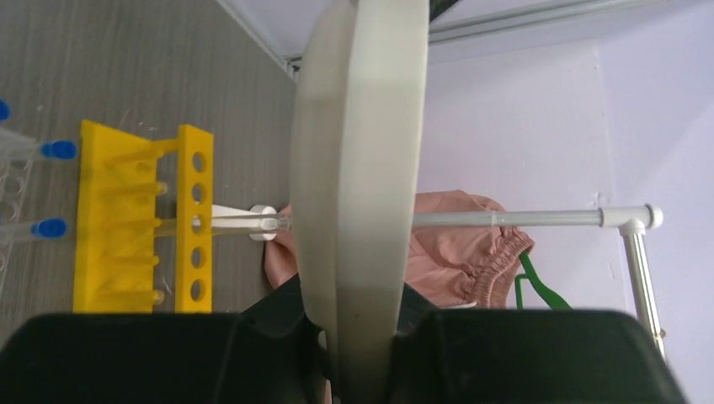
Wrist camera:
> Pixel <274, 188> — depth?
683 millimeters
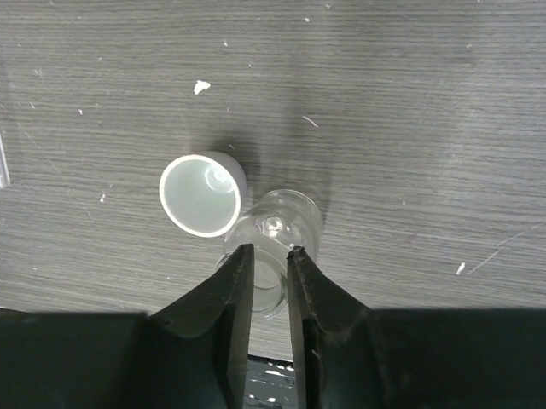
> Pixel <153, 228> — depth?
252 millimeters
